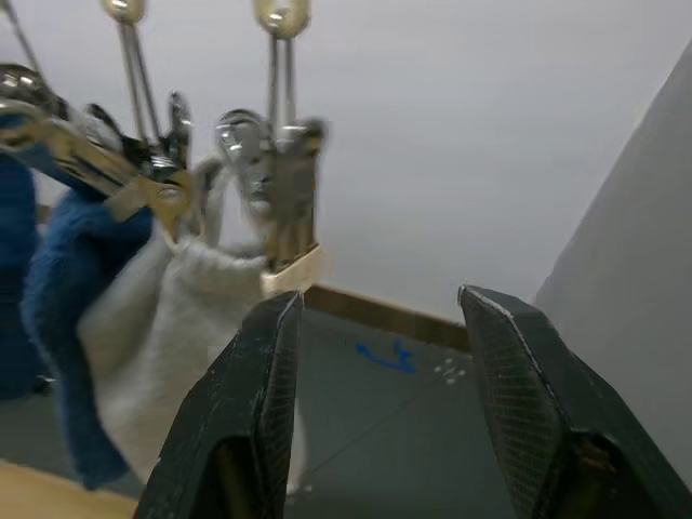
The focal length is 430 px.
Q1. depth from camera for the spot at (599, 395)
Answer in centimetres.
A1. 6.5 centimetres.

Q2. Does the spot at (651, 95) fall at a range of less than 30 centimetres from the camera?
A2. Nope.

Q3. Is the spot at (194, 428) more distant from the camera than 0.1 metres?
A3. Nope.

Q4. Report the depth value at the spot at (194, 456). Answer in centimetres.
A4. 5.9 centimetres.

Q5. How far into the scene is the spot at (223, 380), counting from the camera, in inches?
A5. 2.8 inches.

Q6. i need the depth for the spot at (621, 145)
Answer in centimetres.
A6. 68.8 centimetres.

